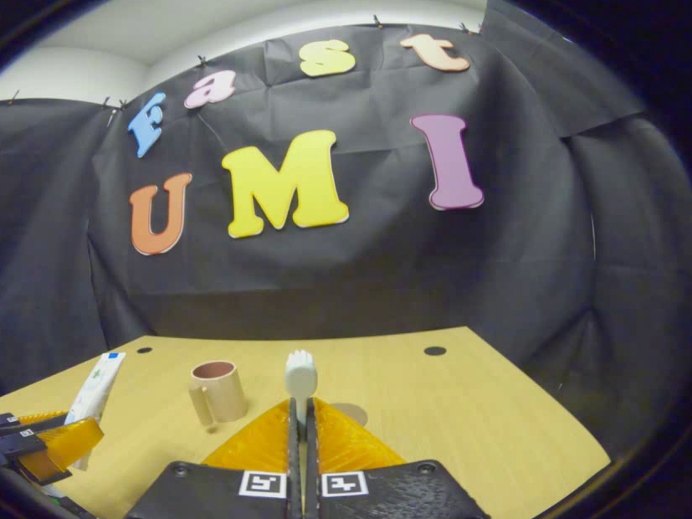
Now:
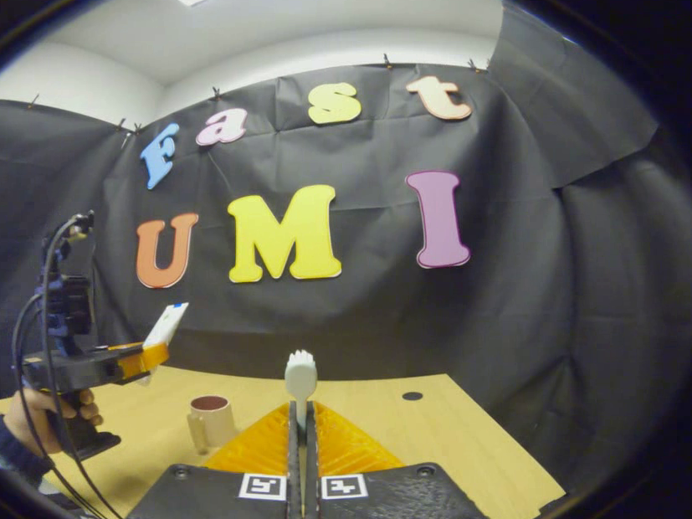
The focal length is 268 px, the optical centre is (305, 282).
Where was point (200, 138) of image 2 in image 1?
[188, 102]
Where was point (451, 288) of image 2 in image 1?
[466, 232]
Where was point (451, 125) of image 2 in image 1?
[450, 76]
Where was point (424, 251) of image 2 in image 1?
[436, 192]
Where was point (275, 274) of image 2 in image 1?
[277, 224]
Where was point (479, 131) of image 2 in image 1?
[479, 82]
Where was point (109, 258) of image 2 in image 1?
[103, 230]
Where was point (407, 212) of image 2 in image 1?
[415, 153]
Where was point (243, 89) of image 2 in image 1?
[230, 53]
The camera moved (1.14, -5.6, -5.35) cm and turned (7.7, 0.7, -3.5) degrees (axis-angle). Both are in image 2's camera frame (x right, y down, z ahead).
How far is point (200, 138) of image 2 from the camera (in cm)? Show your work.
In image 1: (188, 102)
Lens distortion: too large to triangulate
Depth ≈ 98.3 cm
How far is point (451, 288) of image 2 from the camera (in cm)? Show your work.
In image 1: (466, 232)
Lens distortion: too large to triangulate
Depth ≈ 64.2 cm
